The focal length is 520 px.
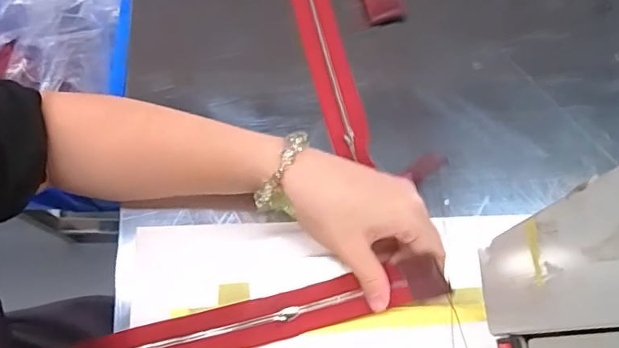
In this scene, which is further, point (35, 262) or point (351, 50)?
point (35, 262)

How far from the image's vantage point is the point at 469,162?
0.410 meters

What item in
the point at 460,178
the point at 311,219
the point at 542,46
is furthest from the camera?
the point at 542,46

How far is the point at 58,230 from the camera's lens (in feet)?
3.649

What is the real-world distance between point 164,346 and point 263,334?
0.225ft

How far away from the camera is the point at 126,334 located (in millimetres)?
358

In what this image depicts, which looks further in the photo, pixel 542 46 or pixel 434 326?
pixel 542 46

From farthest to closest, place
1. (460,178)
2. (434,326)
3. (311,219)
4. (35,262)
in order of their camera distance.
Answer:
(35,262), (460,178), (434,326), (311,219)

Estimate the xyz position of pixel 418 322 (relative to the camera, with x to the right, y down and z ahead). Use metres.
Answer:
(0.076, 0.104, 0.365)

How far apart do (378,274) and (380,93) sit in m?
0.166

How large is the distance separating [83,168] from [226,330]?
15.2cm

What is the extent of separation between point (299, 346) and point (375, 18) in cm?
27.7

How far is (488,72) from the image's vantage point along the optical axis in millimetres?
444

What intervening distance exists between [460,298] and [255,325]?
0.146 metres

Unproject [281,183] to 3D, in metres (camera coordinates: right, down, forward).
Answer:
(-0.018, 0.006, 0.321)

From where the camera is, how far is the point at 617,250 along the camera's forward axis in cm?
15.0

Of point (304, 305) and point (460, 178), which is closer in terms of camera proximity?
point (304, 305)

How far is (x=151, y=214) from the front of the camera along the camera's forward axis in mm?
394

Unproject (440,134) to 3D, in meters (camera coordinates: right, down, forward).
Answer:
(0.106, -0.032, 0.423)

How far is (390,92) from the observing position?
0.440 m

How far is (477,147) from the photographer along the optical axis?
415mm

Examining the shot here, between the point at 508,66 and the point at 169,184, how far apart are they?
296 millimetres

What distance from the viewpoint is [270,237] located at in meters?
0.388
